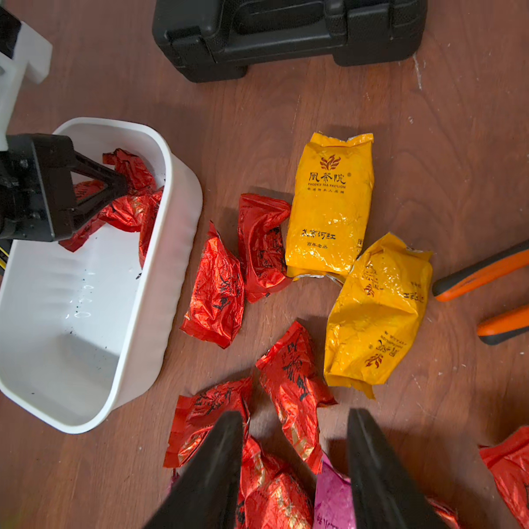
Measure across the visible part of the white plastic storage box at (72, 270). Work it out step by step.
Real size ≈ 16.7 cm
Opposite edges: (10, 254), (178, 298)
Size in the image = √((178 - 10)² + (298 - 254)²) = 174 px
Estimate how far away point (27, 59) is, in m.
0.20
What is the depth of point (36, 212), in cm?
20.4
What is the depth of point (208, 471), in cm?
6.9
